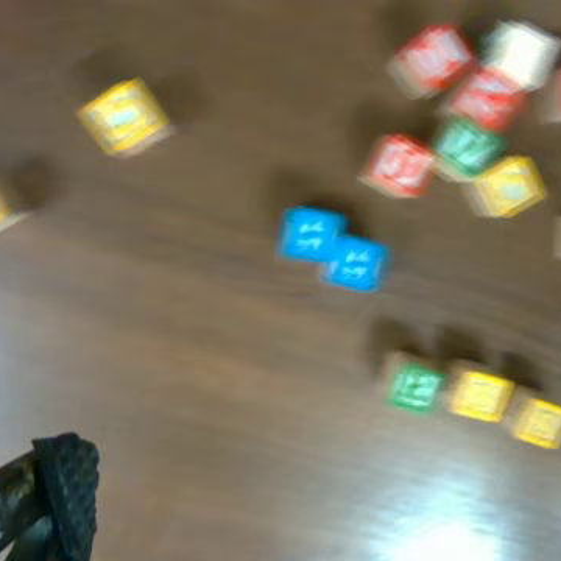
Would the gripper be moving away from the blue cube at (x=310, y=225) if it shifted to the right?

Yes.

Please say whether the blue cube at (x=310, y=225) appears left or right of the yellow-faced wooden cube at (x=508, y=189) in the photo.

Left.

